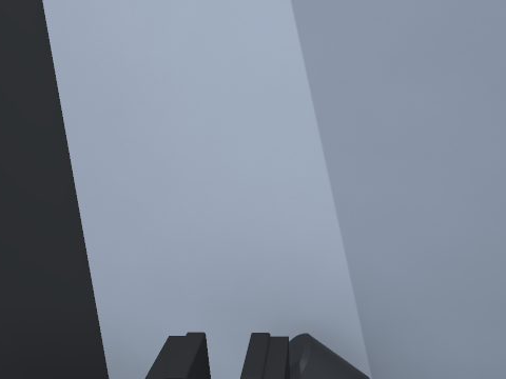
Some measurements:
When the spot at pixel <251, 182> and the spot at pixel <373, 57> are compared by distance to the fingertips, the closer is the spot at pixel <251, 182>.
